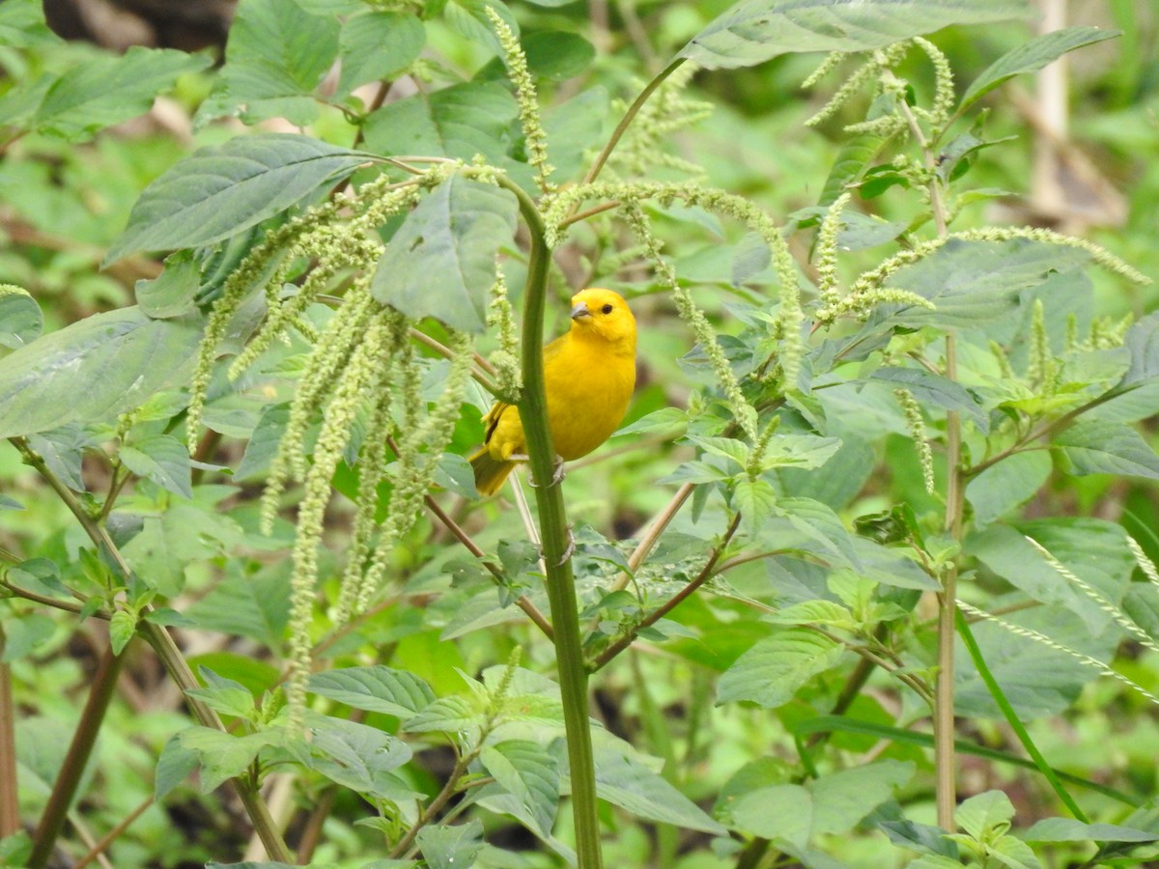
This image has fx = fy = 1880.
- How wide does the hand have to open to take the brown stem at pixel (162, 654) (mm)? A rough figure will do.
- Around 11 mm.
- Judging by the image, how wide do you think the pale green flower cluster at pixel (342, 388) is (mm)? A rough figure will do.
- Around 117 mm.
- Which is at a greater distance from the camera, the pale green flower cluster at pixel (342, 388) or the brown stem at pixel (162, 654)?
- The brown stem.
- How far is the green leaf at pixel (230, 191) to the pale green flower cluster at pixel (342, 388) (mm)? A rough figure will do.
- Around 127 mm.
